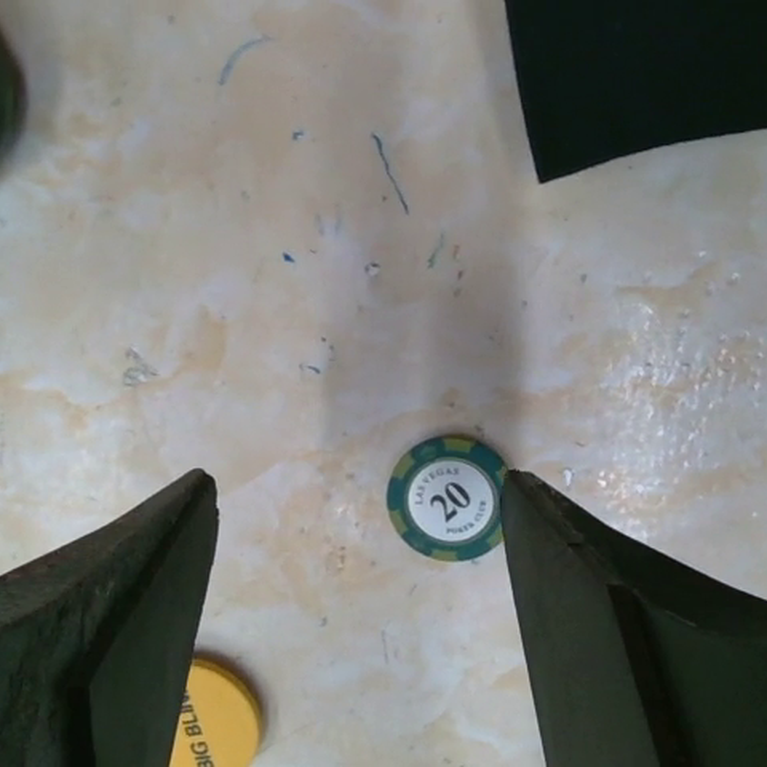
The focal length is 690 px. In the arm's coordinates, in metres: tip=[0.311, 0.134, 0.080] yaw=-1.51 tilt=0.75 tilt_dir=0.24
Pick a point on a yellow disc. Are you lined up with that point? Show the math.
Yellow disc: at (218, 739)
Spot straight below the gripper: (399, 428)
Offset right in the image ≈ -0.061 m
Offset up in the image ≈ -0.110 m
Image right, in the arm's axes = (cos(yaw), sin(yaw)) = (cos(-1.51), sin(-1.51)) = (0.061, -0.998)
Image up, in the arm's axes = (-sin(yaw), cos(yaw)) = (0.998, 0.061)
Move = offset right · image right + offset up · image up = -0.061 · (0.061, -0.998) + (-0.110) · (0.998, 0.061) = (-0.114, 0.054) m
Target = tip + move = (0.311, 0.134) + (-0.114, 0.054) = (0.197, 0.188) m
Length of the move = √((-0.114)² + 0.054²) = 0.126 m
Lined up (within 0.02 m)? 0.126 ≥ 0.02, so no
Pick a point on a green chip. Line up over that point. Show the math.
Green chip: at (443, 491)
Spot straight below the gripper: (399, 428)
Offset right in the image ≈ 0.014 m
Offset up in the image ≈ -0.019 m
Image right, in the arm's axes = (cos(yaw), sin(yaw)) = (cos(-1.51), sin(-1.51)) = (0.061, -0.998)
Image up, in the arm's axes = (-sin(yaw), cos(yaw)) = (0.998, 0.061)
Move = offset right · image right + offset up · image up = 0.014 · (0.061, -0.998) + (-0.019) · (0.998, 0.061) = (-0.018, -0.015) m
Target = tip + move = (0.311, 0.134) + (-0.018, -0.015) = (0.293, 0.119) m
Length of the move = √((-0.018)² + (-0.015)²) = 0.023 m
Lined up to begin with (within 0.02 m)? 0.023 ≥ 0.02, so no
